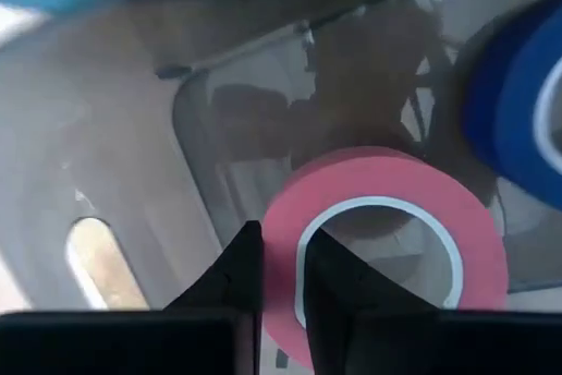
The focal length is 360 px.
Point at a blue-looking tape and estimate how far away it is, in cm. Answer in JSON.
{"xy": [552, 27], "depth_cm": 8.8}
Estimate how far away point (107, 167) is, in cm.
16.3
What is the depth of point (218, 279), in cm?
6.8
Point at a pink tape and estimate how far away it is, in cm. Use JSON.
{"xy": [359, 172], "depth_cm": 8.7}
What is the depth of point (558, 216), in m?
0.122
